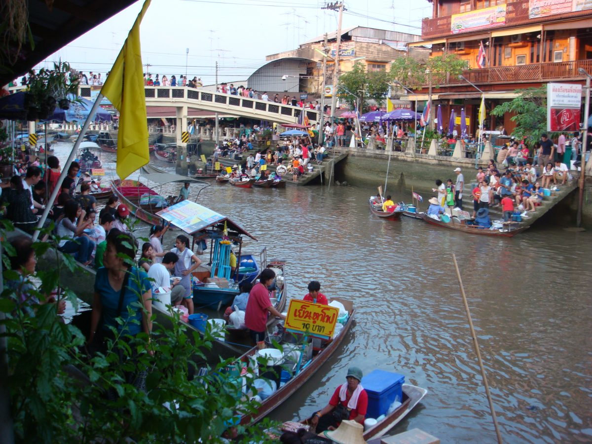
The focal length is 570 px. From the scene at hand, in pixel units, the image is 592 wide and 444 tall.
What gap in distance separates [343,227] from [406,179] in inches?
397

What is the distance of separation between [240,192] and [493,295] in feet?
59.6

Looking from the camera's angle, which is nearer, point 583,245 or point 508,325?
point 508,325

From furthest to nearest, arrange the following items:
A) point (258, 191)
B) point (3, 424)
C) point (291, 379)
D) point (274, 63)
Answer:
1. point (274, 63)
2. point (258, 191)
3. point (291, 379)
4. point (3, 424)

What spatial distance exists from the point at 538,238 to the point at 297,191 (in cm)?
1402

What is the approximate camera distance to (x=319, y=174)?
3272cm

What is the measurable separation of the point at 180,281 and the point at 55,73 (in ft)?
12.4

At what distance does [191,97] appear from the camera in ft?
134

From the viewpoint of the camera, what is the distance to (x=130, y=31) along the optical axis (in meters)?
3.99

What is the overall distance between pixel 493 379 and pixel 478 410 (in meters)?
1.03

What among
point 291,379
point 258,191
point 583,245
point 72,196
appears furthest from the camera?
point 258,191

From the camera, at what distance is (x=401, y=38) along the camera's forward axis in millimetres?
56875

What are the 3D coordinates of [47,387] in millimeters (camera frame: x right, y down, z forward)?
(-1078, 716, 2473)

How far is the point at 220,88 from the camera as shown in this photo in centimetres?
4325

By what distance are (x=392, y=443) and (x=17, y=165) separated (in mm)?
18662

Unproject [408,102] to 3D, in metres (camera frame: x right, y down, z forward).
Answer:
(8.08, -8.61, 41.00)

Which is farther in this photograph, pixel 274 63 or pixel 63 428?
pixel 274 63

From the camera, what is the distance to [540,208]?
1967cm

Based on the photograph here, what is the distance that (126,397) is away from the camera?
2.72 meters

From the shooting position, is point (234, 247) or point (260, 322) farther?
point (234, 247)

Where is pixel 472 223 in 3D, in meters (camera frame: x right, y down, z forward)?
(6.05, 0.04, 19.50)

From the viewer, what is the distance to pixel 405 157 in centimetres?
2966

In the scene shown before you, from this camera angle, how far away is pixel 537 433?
24.1 ft
